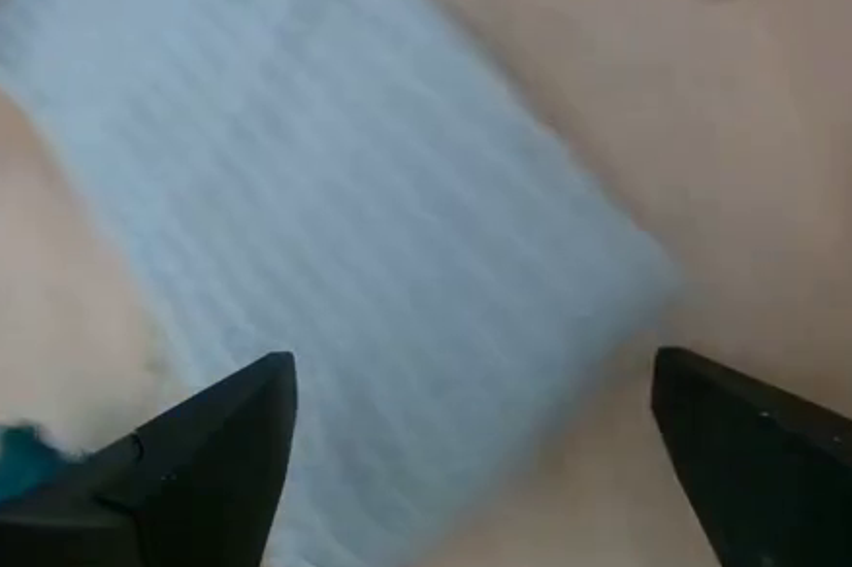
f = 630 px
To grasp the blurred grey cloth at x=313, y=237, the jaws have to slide left.
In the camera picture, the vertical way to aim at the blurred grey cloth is up.
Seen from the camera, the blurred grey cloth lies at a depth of 142 mm.
